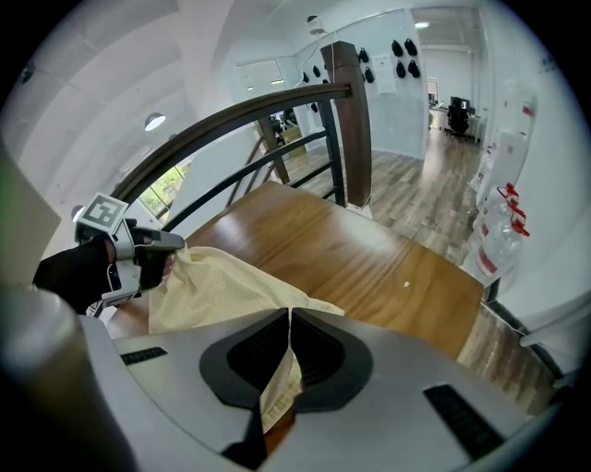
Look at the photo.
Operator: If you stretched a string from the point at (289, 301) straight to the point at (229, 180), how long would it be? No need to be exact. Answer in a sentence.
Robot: The actual distance between the point at (289, 301) and the point at (229, 180) is close to 49 cm.
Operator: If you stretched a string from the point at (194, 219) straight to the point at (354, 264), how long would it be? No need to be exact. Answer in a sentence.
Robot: The actual distance between the point at (194, 219) and the point at (354, 264) is close to 204 cm.
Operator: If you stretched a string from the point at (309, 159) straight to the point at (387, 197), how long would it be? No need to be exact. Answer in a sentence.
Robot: The actual distance between the point at (309, 159) and the point at (387, 197) is close to 202 cm.
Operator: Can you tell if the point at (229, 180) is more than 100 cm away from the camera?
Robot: No.
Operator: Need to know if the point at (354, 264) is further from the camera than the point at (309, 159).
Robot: No.
